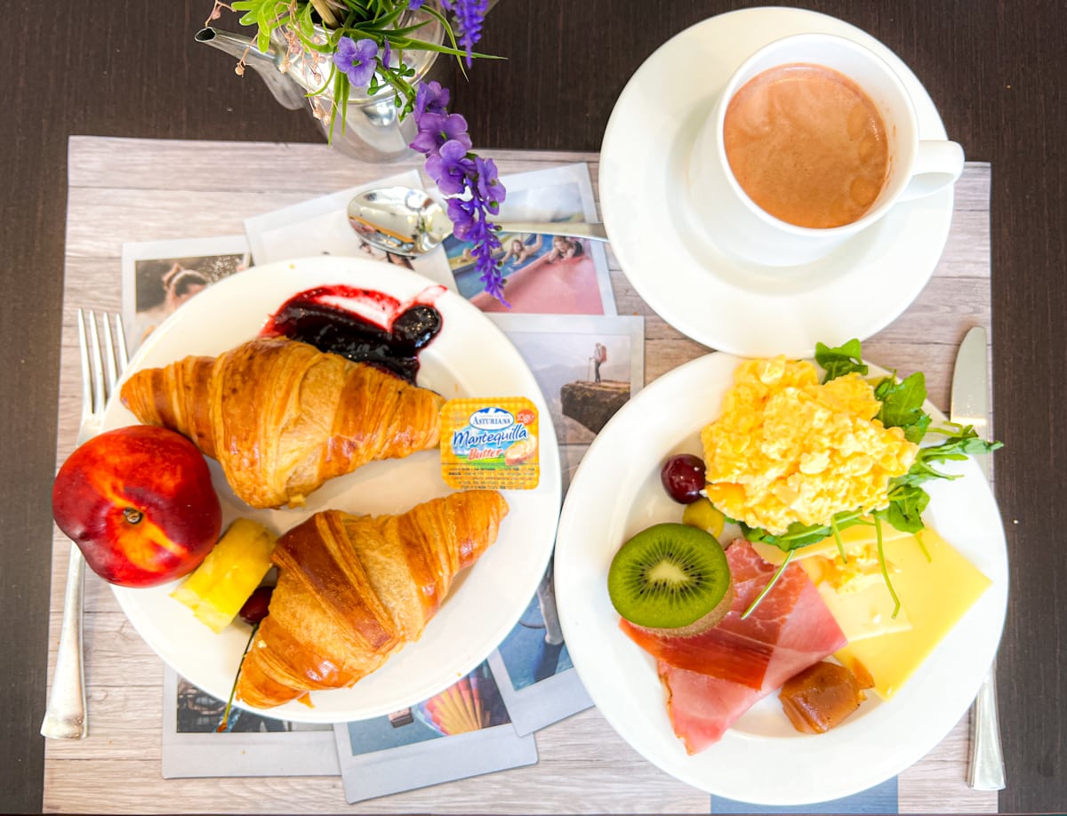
> How wide does the white saucer measure in mm?
152 millimeters
> Tell me how far into the scene the white saucer sits, measured from the camera. Give it in mm.
427 millimeters
> Measure the croissant at pixel (284, 414) to the second white plate at pixel (763, 731), straight line. Give it in mm.
268 millimeters
> Hey, how wide's the second white plate at pixel (763, 731) in mm?
208 millimeters
